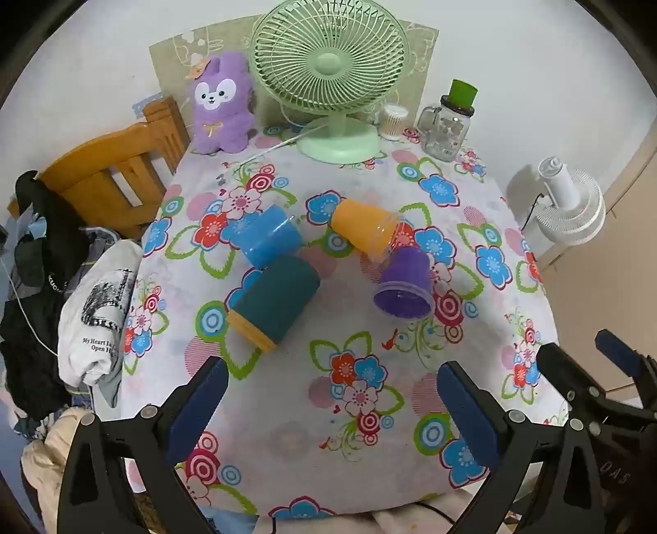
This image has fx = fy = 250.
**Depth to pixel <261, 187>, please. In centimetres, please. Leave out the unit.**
40.9

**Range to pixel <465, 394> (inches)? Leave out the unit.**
3.2

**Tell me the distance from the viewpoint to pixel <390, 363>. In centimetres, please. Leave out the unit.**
29.4

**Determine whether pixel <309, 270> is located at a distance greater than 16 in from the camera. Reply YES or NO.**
NO.

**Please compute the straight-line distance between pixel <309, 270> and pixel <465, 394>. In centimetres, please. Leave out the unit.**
23.0

